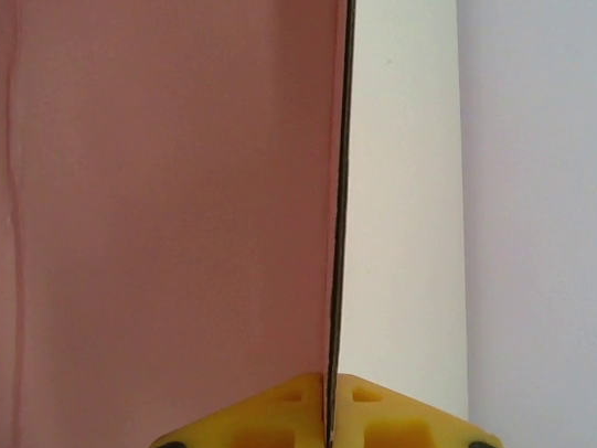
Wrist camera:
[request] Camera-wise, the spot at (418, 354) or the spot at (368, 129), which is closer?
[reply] the spot at (368, 129)
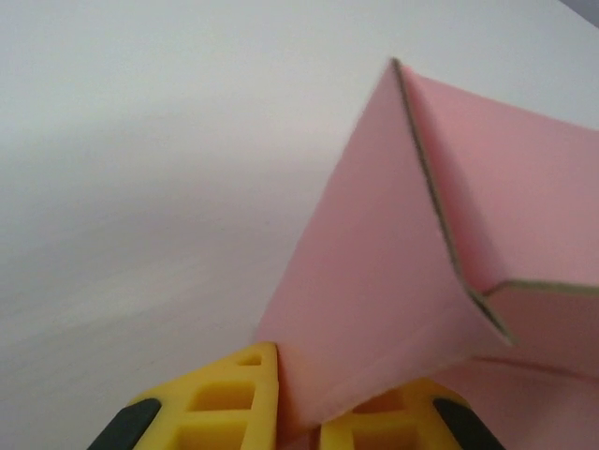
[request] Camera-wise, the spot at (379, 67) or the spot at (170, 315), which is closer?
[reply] the spot at (170, 315)
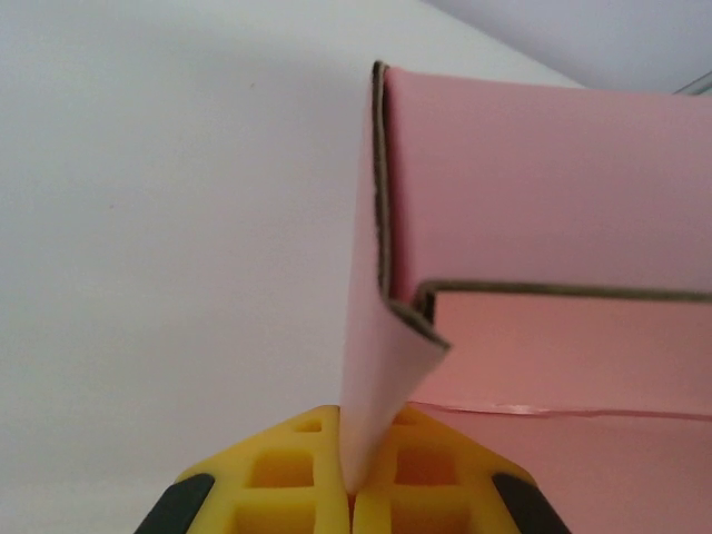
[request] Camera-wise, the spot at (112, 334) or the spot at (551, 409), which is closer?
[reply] the spot at (551, 409)
